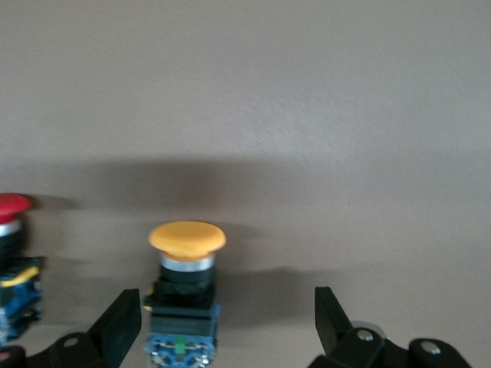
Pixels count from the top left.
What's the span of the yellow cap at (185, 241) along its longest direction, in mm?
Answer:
42 mm.
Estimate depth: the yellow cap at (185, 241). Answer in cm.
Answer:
15.9 cm.
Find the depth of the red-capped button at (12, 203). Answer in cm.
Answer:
16.2 cm.
